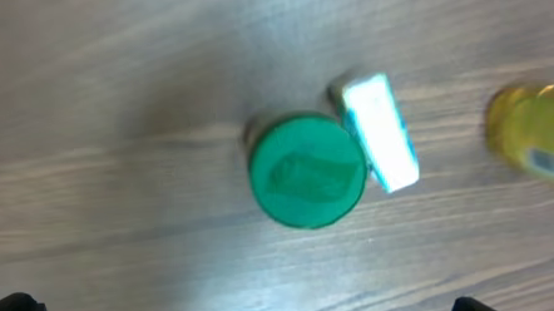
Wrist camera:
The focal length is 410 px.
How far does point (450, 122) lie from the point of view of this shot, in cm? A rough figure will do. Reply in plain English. Point (450, 122) appears at a camera distance of 32 centimetres.
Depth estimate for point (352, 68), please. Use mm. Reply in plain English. Point (352, 68) has a depth from the camera of 298 millimetres.
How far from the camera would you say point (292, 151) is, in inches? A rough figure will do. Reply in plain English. In camera coordinates, point (292, 151) has a depth of 9 inches.
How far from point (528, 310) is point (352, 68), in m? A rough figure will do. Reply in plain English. A straight line from point (352, 68) to point (528, 310) would be 0.26 metres long.
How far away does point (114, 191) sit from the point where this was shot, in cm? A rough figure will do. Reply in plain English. Point (114, 191) appears at a camera distance of 30 centimetres.
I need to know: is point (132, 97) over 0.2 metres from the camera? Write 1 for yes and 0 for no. 1
